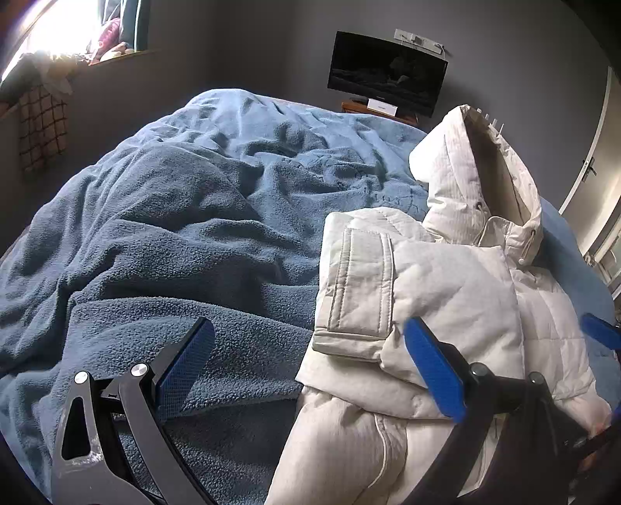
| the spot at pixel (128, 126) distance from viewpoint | 39.7 inches |
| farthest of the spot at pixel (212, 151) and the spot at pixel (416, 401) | The spot at pixel (212, 151) |
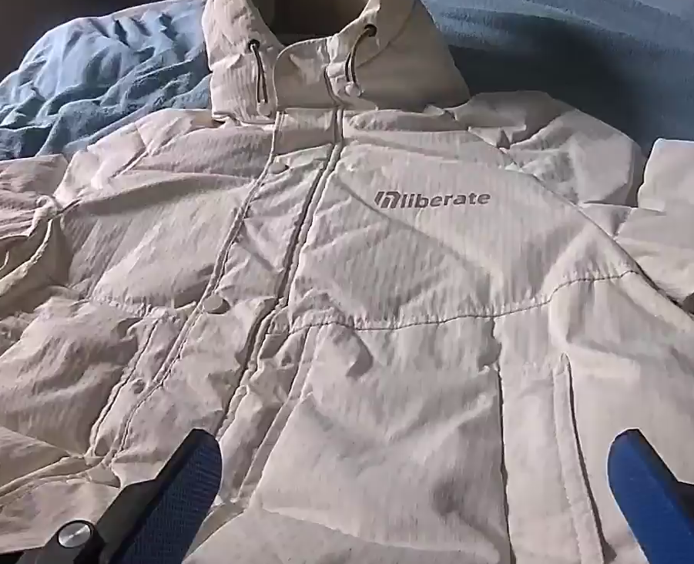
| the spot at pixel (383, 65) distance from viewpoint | 14.9 inches |
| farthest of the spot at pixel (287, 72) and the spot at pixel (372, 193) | The spot at pixel (287, 72) |
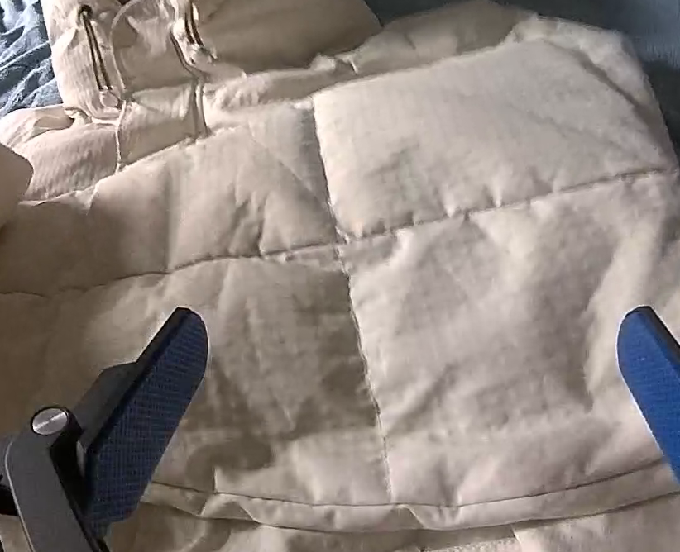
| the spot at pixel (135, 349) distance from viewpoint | 7.1 inches |
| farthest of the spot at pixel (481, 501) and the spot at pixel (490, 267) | The spot at pixel (490, 267) |
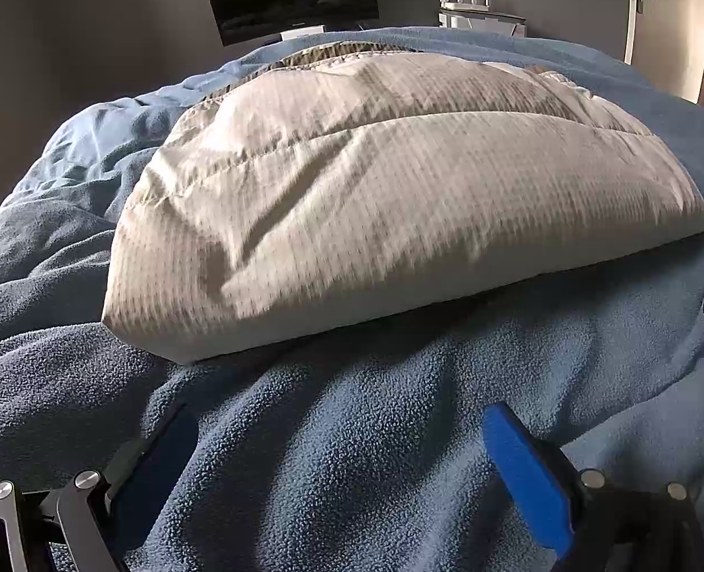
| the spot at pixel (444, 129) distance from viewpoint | 8.0 inches |
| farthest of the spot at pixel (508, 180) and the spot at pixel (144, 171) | The spot at pixel (144, 171) |
